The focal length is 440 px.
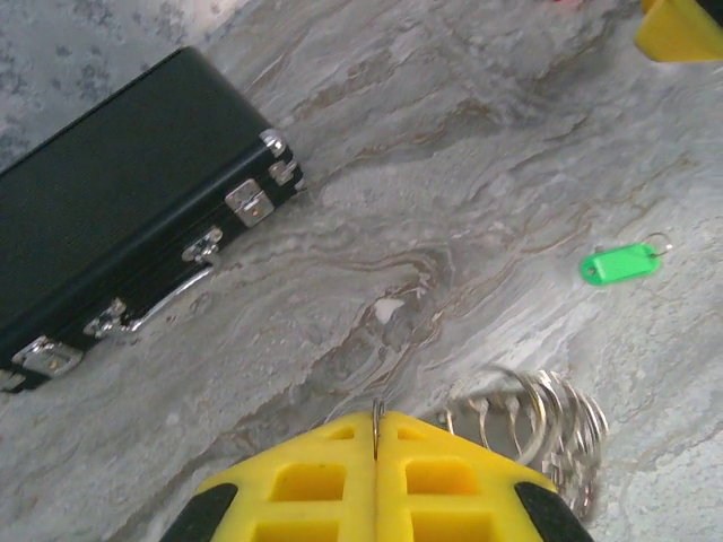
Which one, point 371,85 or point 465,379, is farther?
point 371,85

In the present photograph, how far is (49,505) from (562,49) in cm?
55.8

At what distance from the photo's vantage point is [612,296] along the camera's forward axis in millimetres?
288

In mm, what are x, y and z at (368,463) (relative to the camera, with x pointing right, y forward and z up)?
(0, 69, -30)

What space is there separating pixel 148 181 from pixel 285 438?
227mm

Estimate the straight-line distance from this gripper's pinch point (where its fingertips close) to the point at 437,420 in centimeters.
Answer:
20.2

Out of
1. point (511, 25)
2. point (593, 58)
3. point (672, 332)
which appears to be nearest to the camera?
point (672, 332)

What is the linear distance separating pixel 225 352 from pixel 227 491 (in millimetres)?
296

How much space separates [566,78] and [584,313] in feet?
0.711

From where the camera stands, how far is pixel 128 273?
334 millimetres

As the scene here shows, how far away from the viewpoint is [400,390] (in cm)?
29.5

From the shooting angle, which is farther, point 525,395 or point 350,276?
point 350,276

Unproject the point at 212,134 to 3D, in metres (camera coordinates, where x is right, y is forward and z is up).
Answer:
(-0.125, 0.357, 0.111)

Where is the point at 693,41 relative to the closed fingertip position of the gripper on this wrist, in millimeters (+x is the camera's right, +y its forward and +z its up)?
(118, 68, 120)

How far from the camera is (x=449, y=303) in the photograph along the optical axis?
315 mm

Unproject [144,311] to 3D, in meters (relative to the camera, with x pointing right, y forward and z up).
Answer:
(-0.185, 0.366, -0.033)

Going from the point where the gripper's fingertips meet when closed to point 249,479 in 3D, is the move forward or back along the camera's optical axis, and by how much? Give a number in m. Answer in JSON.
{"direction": "back", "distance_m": 0.027}

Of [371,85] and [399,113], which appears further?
[371,85]

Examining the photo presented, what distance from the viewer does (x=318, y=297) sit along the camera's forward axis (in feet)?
1.127

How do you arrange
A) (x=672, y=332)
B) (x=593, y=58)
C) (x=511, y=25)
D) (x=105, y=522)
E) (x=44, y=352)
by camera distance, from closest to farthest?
(x=672, y=332) → (x=105, y=522) → (x=44, y=352) → (x=593, y=58) → (x=511, y=25)

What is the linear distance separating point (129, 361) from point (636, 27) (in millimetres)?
520

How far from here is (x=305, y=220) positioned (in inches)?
15.01

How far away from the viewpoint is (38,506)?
32.4 centimetres

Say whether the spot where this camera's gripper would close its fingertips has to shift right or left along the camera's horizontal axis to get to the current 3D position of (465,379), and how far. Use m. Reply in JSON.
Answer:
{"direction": "right", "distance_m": 0.063}

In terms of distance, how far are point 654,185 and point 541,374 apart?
0.534 ft

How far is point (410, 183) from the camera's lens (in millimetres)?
371

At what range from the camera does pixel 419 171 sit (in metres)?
0.374
